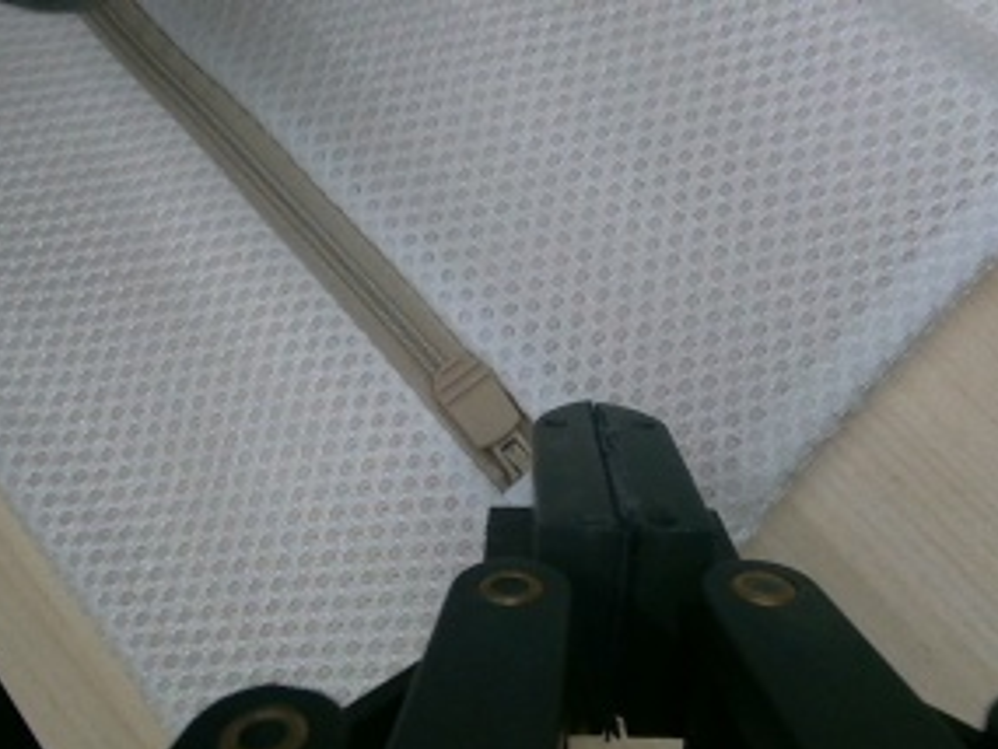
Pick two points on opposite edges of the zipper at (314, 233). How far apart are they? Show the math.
Actual size ≈ 1.2 cm
Edge pixels: (296, 249), (341, 210)
Apparent size = √((341 - 296)² + (249 - 210)²) = 60 px
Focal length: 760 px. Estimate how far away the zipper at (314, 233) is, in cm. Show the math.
Depth = focal length · actual size / apparent size = 760 · 1.2 / 60 = 15.2 cm
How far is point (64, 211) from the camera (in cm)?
15.9
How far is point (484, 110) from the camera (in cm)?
15.2
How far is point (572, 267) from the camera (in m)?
0.143
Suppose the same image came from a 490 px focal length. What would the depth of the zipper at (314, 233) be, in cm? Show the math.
Depth = focal length · actual size / apparent size = 490 · 1.2 / 60 = 9.8 cm
